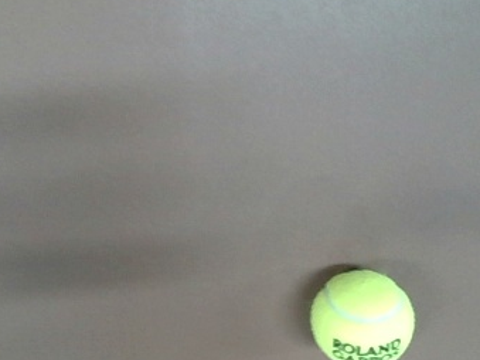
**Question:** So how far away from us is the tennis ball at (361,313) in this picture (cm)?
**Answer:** 37 cm

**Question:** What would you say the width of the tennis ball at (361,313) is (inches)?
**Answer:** 3 in

